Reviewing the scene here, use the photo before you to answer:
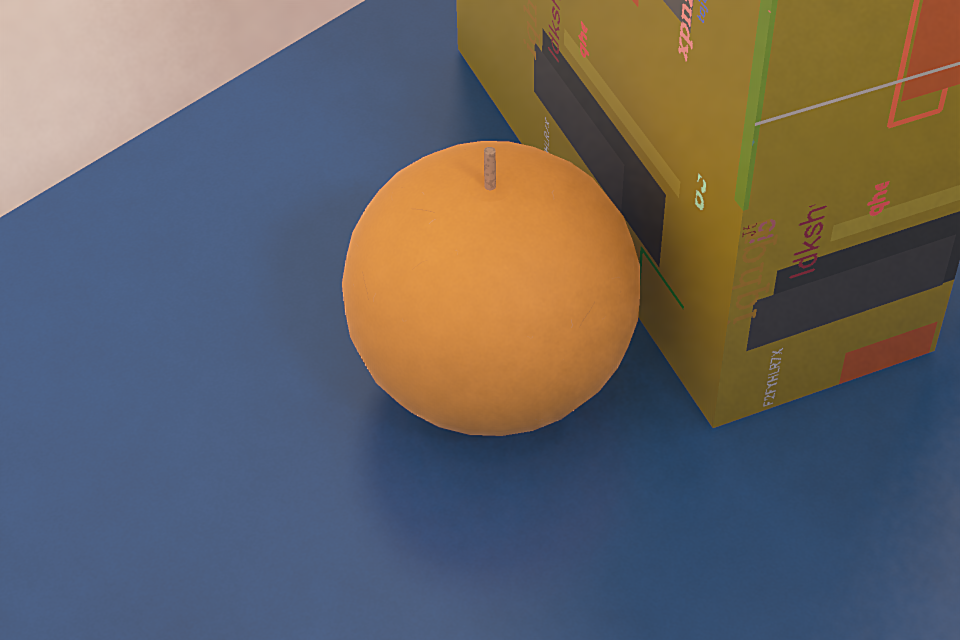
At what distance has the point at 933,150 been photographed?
350 millimetres

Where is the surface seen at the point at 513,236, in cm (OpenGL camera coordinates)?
(0.7, 1.8, -34.9)

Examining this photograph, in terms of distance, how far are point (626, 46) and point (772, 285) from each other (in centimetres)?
6.3

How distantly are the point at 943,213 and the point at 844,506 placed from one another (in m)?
0.069

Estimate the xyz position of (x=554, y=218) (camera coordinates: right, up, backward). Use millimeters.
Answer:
(16, 22, -354)

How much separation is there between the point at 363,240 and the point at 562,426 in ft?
0.223

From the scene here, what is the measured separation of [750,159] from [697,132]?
2.2cm

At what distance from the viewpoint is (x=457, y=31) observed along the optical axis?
0.485m

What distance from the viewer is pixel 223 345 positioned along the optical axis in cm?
41.1

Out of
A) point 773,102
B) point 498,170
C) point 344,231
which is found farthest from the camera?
point 344,231

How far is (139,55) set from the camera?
62.3cm

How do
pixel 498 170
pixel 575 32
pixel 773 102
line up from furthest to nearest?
pixel 575 32 > pixel 498 170 > pixel 773 102

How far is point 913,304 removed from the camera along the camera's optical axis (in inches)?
15.27

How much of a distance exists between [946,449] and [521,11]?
0.153 metres

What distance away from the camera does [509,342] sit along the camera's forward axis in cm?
34.9

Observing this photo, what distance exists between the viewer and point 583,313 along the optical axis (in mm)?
353

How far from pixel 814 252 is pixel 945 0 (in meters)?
0.063

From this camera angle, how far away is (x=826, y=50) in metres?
0.316

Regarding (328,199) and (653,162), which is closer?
(653,162)

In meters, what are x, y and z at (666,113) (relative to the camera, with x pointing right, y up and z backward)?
(0.041, 0.045, -0.361)

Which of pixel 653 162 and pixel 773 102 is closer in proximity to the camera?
pixel 773 102

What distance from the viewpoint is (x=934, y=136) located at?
347mm
